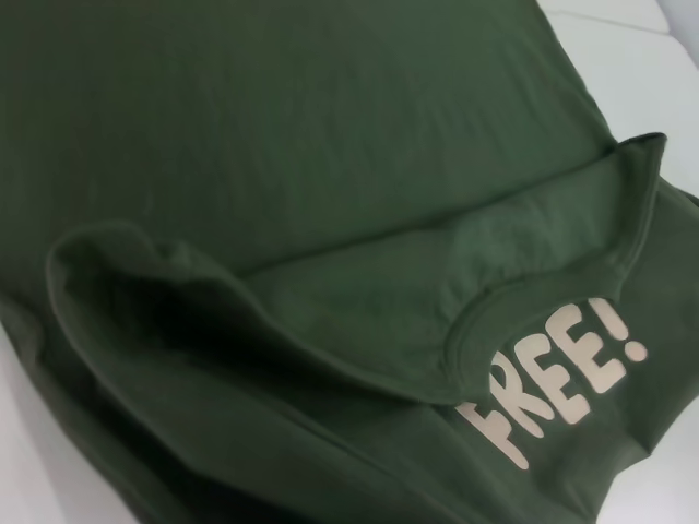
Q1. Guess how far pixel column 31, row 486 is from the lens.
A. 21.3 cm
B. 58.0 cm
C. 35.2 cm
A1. A

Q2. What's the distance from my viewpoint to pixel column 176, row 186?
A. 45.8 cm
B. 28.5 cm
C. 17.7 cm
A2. B

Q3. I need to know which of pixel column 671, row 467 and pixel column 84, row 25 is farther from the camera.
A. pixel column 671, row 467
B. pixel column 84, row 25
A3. A

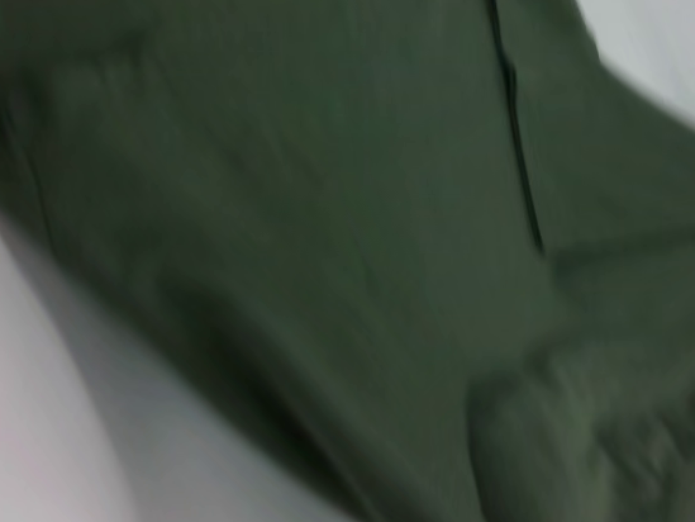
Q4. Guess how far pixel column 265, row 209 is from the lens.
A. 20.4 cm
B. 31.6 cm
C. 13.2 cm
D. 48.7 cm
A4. B

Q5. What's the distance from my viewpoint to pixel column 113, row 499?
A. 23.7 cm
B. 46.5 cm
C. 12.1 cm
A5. A

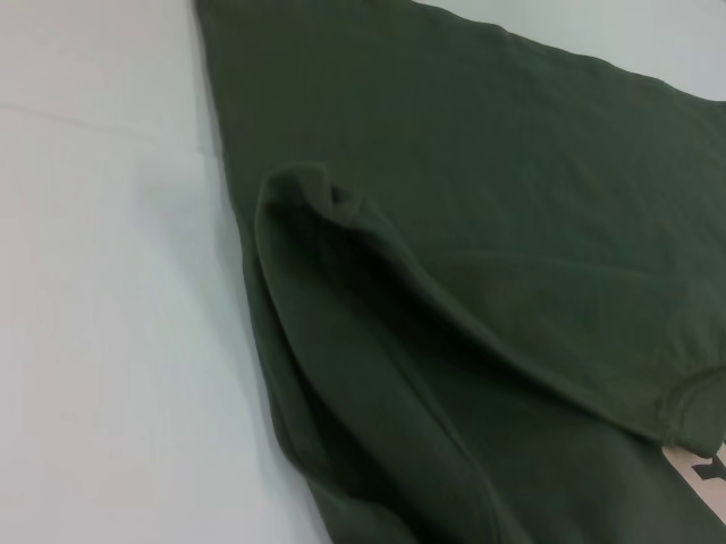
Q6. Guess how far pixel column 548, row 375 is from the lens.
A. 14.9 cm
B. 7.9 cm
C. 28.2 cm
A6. C

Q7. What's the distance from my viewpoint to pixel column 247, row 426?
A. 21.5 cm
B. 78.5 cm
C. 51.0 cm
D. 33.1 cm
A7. A

